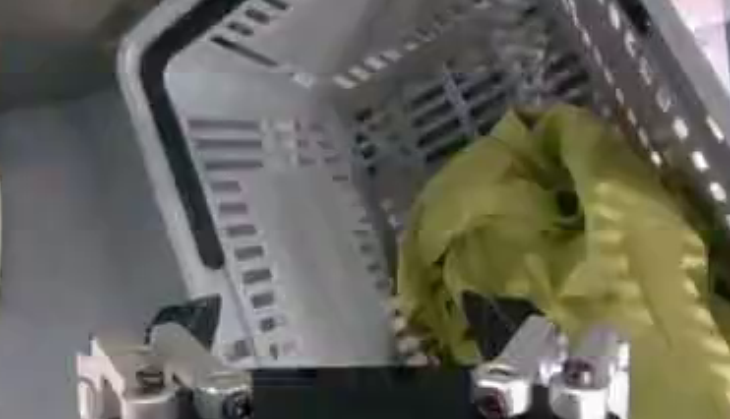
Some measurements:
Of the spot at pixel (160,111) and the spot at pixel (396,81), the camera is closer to the spot at pixel (160,111).
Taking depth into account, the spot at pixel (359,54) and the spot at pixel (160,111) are 18 centimetres apart.
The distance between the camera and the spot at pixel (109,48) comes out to 63 centimetres.
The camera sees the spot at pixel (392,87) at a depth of 57 centimetres.
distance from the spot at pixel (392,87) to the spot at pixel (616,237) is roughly 27 centimetres
